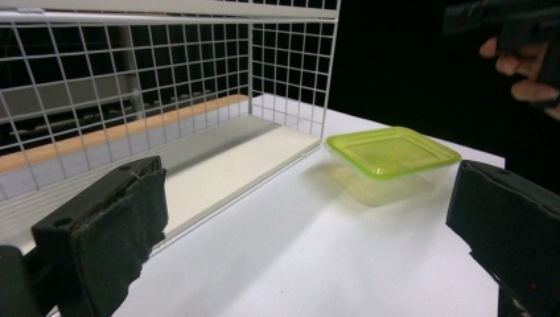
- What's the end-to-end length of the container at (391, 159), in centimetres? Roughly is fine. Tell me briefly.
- In real life, the container at (391, 159) is about 16 centimetres long.
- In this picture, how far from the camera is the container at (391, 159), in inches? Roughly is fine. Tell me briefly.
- From the lens, the container at (391, 159) is about 14 inches away.
